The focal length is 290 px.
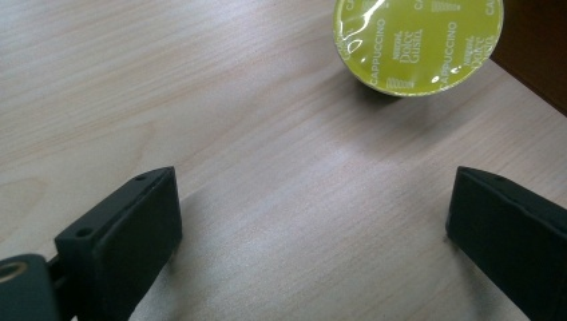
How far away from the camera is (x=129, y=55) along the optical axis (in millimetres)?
140

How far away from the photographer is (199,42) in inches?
5.70

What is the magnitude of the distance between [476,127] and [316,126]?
0.070 metres

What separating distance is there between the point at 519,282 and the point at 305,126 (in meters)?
0.086

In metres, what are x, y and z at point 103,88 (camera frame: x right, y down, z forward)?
(-0.082, -0.033, 0.131)

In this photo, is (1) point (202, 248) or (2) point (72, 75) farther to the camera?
(2) point (72, 75)

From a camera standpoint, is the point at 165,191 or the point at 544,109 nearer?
the point at 165,191

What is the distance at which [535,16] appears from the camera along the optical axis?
4.40 inches

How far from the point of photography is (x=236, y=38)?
0.479ft

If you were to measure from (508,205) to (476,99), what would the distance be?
81 millimetres

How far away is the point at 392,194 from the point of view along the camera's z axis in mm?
113

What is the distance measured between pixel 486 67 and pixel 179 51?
0.490ft

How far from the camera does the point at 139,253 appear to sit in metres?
0.068

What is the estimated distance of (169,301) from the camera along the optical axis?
96 millimetres

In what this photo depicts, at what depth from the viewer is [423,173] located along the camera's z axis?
0.382 ft

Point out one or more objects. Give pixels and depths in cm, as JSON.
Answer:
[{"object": "loose green capsule", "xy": [417, 44], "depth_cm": 9.7}]

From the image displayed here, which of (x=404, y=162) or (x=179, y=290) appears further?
(x=404, y=162)

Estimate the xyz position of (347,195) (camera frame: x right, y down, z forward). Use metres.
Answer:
(0.025, 0.014, 0.113)
